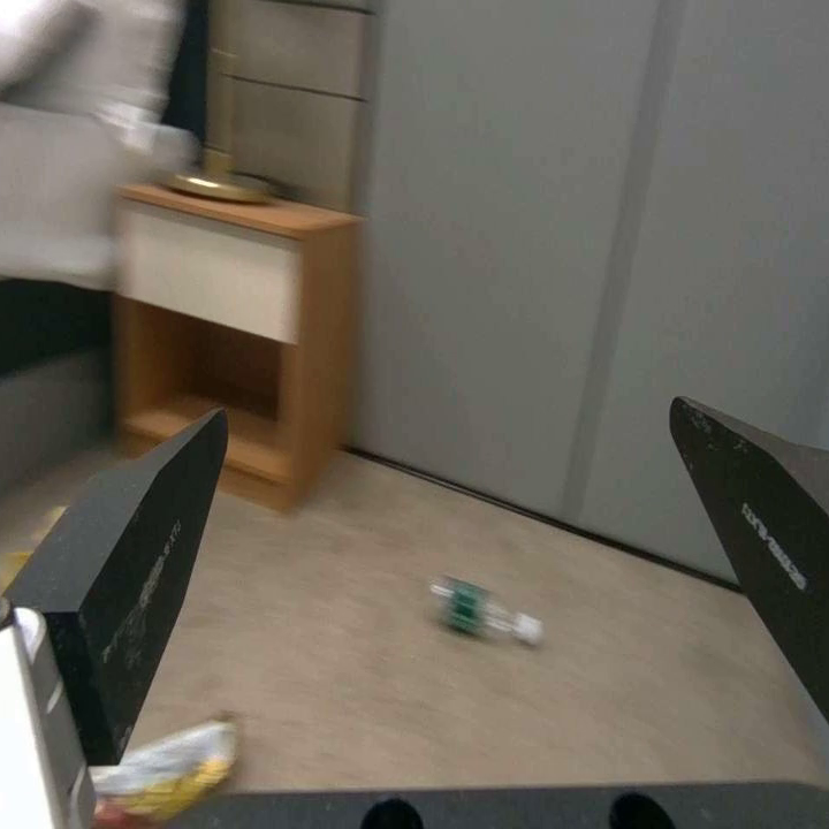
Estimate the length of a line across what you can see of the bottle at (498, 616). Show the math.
Real size: about 17.5 cm
Edges: (435, 598), (541, 629)
Apparent size = sqrt((541 - 435)^2 + (629 - 598)^2) = 110 px
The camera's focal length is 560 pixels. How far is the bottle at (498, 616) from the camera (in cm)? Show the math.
Distance = focal length * real size / apparent size = 560 * 17.5 / 110 = 89.1 cm
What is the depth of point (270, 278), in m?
0.849
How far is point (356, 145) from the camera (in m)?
1.058
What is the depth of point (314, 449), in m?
1.074
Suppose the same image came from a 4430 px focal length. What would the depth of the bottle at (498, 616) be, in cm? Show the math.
Distance = focal length * real size / apparent size = 4430 * 17.5 / 110 = 704.8 cm
